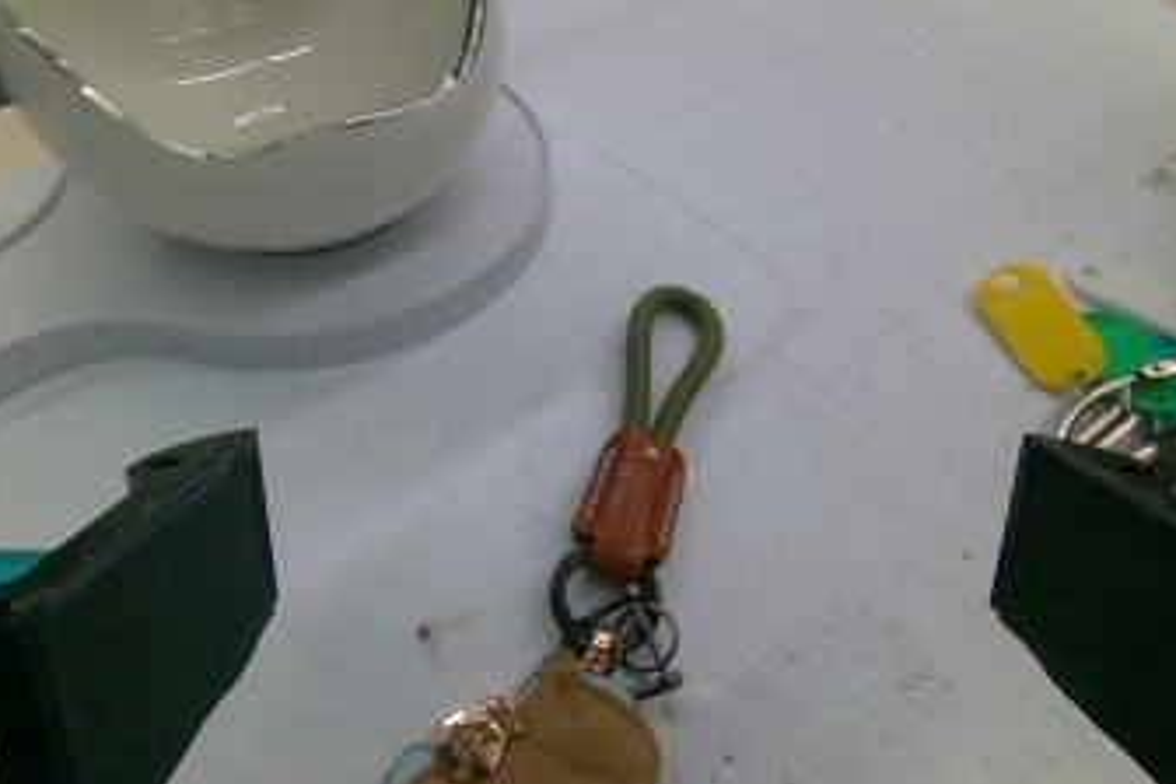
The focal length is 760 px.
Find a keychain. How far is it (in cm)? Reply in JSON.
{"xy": [554, 747], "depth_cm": 15.9}
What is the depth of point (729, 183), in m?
0.29
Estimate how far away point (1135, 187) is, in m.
0.30
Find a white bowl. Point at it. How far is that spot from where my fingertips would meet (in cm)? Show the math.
Where the fingertips would meet: at (621, 470), depth ≈ 11.4 cm
White bowl: at (264, 120), depth ≈ 25.2 cm
Ahead = object depth - fingertip depth = 25.2 - 11.4 = 13.8 cm
Right of the fingertips ≈ -10.7 cm
Down from the fingertips ≈ -10.7 cm
Total distance = sqrt(ahead^2 + right^2 + down^2) = sqrt(13.8^2 + (-10.7)^2 + (-10.7)^2) = 20.5 cm
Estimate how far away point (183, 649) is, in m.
0.07
